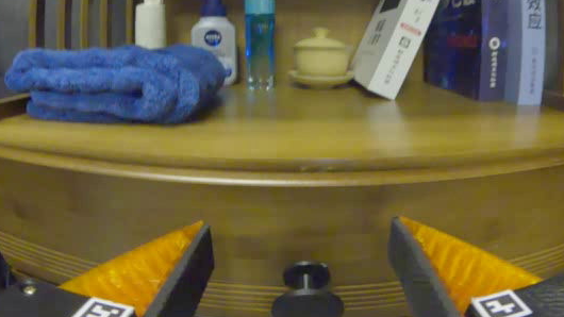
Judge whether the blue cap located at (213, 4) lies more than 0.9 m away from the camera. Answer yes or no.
no
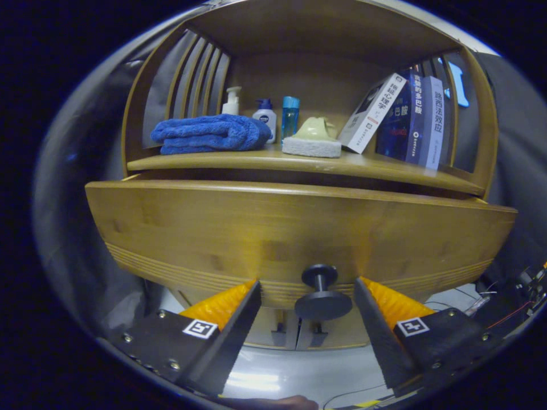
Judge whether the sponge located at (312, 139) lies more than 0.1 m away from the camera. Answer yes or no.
yes
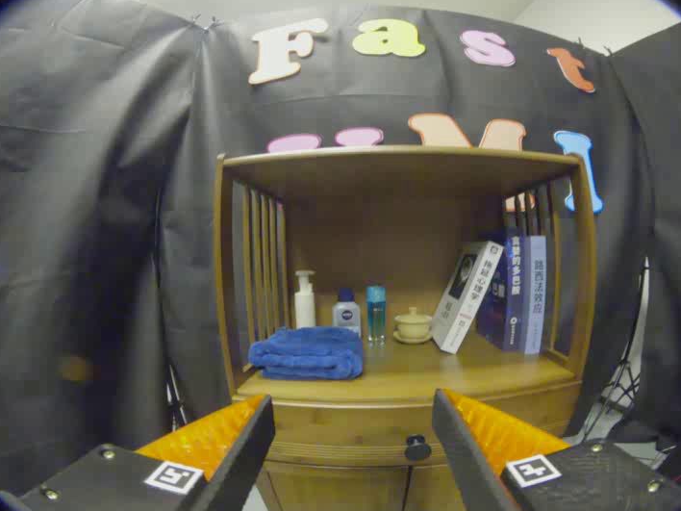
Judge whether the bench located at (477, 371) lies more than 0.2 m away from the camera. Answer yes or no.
yes
